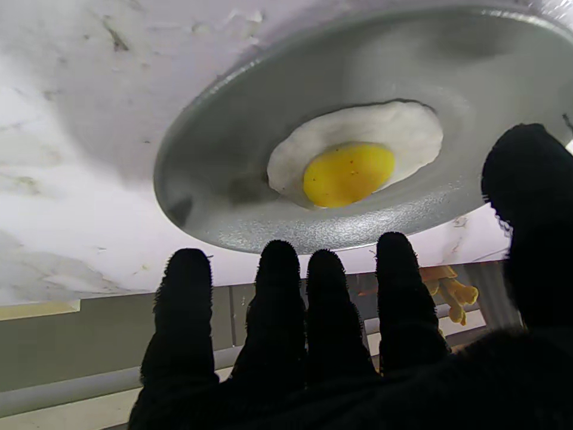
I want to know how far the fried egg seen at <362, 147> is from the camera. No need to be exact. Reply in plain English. In camera coordinates, the fried egg seen at <362, 147> has a depth of 14 cm.
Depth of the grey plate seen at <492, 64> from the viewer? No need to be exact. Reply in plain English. Along the camera's viewing axis, the grey plate seen at <492, 64> is 11 cm out.
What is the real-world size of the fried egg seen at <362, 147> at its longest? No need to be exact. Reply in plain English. The span of the fried egg seen at <362, 147> along its longest direction is 8 cm.
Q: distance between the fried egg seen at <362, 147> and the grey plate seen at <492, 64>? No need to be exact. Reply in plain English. Going straight from the fried egg seen at <362, 147> to the grey plate seen at <492, 64> covers 5 cm.
